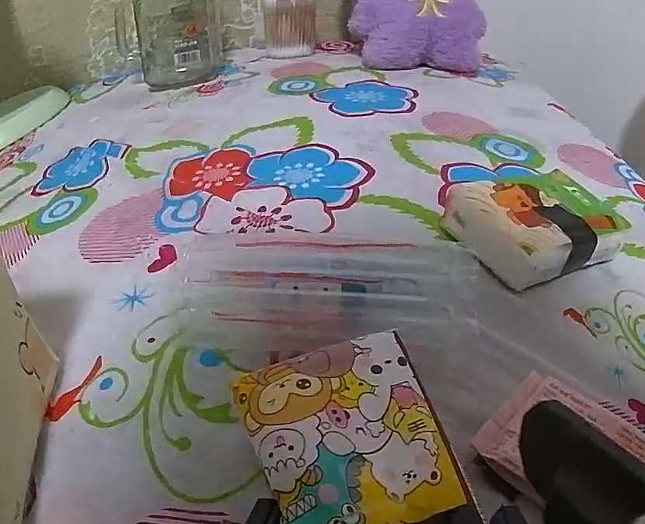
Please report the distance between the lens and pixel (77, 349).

About 0.175 m

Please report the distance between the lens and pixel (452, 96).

About 0.384 m

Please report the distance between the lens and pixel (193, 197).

About 0.258 m

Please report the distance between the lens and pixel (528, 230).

About 0.177 m

